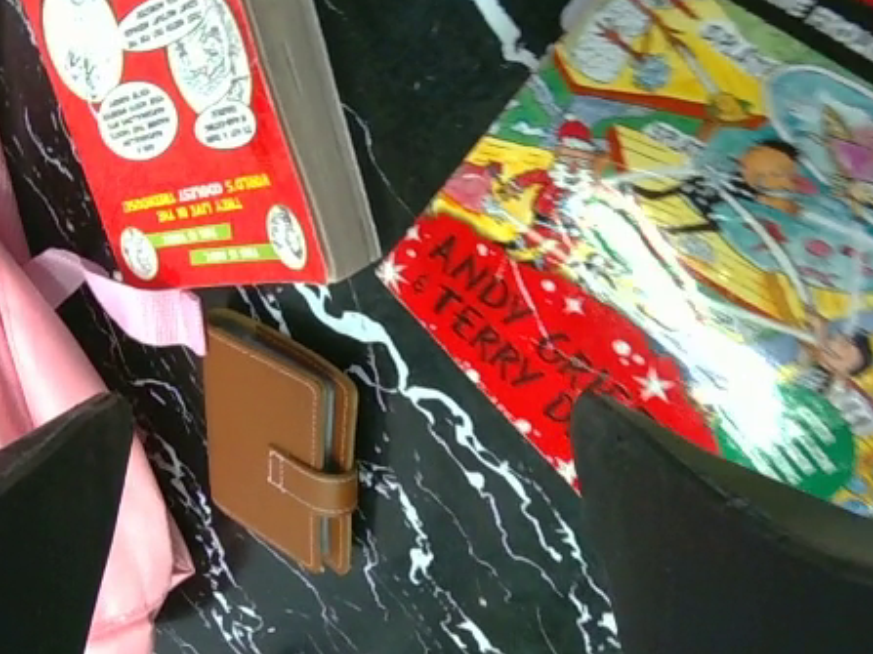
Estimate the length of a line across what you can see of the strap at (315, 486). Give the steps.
Real size: about 3.9 cm
Edge pixels: (267, 471), (356, 500)
Size in the image = sqrt((356 - 267)^2 + (500 - 471)^2) = 94 px
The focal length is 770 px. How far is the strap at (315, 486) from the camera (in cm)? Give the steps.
Distance = focal length * real size / size in the image = 770 * 3.9 / 94 = 31.9 cm
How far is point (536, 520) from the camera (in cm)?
27.3
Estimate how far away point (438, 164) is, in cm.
24.1
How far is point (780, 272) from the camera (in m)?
0.17
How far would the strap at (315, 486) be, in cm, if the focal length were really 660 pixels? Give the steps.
Distance = focal length * real size / size in the image = 660 * 3.9 / 94 = 27.4 cm
